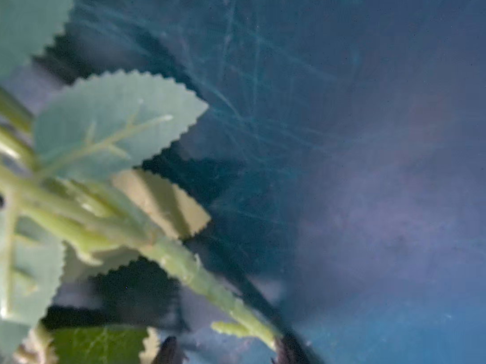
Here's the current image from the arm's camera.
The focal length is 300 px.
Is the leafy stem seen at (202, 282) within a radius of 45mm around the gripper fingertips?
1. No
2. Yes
2

